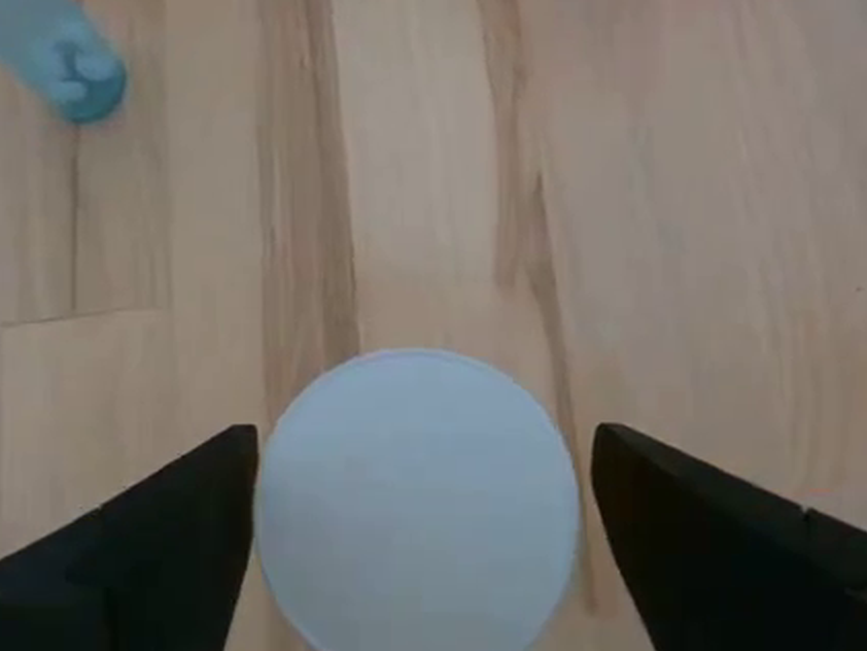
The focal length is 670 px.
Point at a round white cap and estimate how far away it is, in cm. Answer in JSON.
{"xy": [419, 497], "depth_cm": 8.8}
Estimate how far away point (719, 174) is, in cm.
15.5
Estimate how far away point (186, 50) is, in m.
0.177
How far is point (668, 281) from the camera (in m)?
0.152
